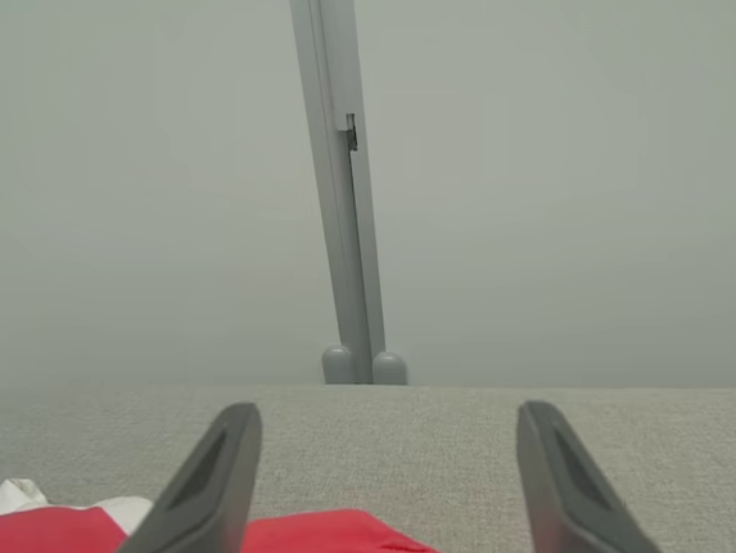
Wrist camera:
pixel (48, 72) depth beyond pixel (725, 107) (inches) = 5.2
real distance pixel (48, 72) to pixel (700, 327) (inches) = 29.1
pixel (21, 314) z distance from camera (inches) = 32.9
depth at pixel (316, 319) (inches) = 29.9
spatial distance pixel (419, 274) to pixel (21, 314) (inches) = 21.0
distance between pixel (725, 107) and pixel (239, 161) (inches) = 18.6
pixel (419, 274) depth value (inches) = 27.4
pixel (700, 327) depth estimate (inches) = 25.6
